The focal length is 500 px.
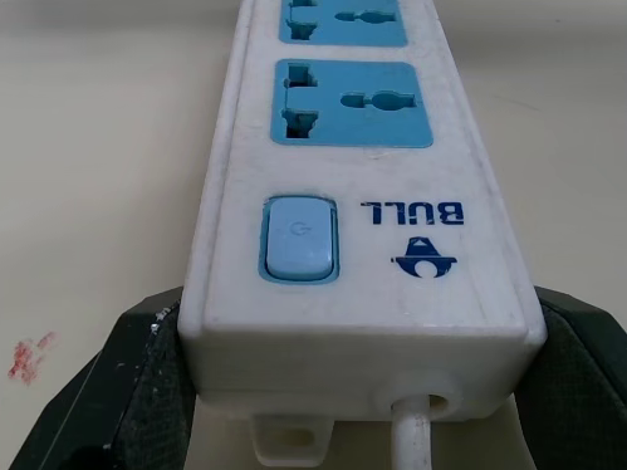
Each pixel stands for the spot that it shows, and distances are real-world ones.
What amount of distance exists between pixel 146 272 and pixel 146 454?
0.064 meters

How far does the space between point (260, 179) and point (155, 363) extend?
39mm

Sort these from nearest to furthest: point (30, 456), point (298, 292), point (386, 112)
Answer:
point (30, 456) < point (298, 292) < point (386, 112)

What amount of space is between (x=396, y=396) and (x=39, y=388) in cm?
7.4

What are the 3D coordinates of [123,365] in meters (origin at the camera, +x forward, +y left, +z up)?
(0.064, 0.025, -0.017)

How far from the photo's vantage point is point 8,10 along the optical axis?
0.780 ft

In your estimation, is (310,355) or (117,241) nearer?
(310,355)

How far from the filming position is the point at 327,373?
0.254 ft

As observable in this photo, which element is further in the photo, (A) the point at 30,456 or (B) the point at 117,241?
(B) the point at 117,241

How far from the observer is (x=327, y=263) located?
0.079m

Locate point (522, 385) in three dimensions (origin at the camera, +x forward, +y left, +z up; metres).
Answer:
(0.084, -0.036, -0.026)

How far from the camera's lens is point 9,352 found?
0.353 feet

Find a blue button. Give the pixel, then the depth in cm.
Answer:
[300, 240], 8.1 cm

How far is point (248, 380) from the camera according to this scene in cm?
7.9

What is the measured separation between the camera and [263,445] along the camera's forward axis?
0.087 m

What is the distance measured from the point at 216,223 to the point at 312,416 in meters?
0.038

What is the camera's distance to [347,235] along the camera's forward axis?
8.4cm

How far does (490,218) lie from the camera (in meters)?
0.087
